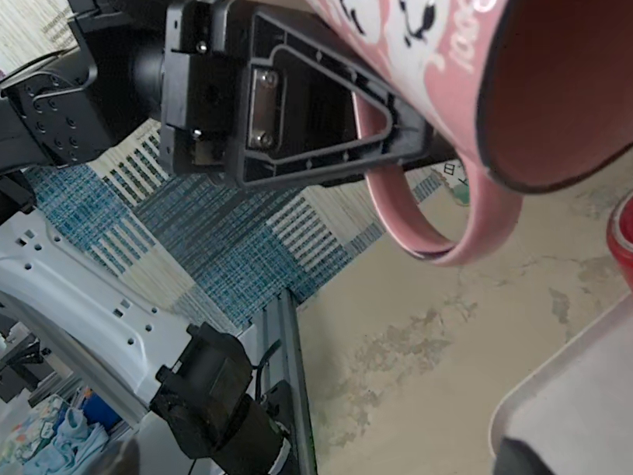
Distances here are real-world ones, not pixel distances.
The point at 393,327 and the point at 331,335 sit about 10.4 cm from each other.
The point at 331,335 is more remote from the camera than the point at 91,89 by 35.5 cm.
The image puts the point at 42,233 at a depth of 51.0 cm.
